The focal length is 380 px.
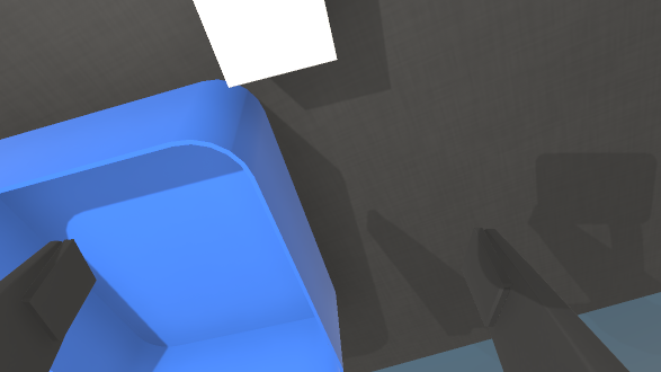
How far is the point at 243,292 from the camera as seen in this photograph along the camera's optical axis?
298 mm

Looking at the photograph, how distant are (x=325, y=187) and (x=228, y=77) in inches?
4.36

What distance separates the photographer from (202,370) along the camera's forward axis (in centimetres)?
31.0

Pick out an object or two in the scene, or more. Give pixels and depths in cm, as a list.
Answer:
- block (265, 28): 14.4 cm
- bin (164, 245): 26.3 cm

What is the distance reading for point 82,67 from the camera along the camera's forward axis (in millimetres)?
192

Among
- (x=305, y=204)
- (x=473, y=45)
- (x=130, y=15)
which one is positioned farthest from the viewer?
(x=305, y=204)

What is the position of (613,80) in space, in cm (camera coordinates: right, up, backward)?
(15.9, 5.9, -21.7)

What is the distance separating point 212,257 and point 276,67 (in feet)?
0.553

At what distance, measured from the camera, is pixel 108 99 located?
0.664ft

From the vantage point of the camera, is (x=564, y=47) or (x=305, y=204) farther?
(x=305, y=204)

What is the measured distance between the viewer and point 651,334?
1820mm

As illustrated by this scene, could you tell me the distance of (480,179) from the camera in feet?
0.827

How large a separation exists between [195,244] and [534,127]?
0.232 metres

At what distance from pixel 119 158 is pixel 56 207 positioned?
0.127 m

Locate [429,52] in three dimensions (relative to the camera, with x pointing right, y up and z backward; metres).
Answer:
(0.052, 0.070, -0.200)

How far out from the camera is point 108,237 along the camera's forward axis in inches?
10.05

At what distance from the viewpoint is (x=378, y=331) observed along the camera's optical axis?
1.142ft

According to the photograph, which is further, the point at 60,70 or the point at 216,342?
the point at 216,342
